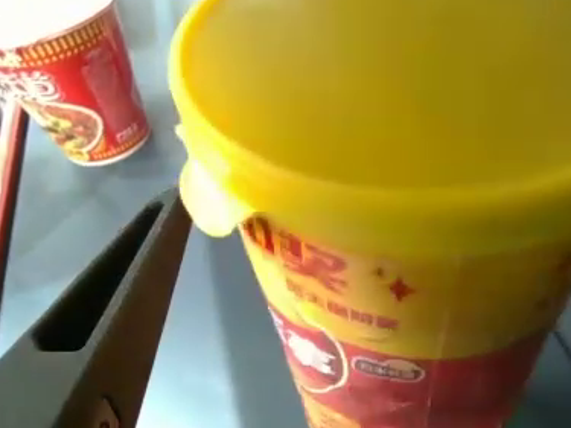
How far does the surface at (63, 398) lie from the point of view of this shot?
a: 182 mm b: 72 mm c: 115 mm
b

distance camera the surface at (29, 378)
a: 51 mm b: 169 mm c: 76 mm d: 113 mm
c

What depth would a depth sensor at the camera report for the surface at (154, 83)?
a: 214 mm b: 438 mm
b

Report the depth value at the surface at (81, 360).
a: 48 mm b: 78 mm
b

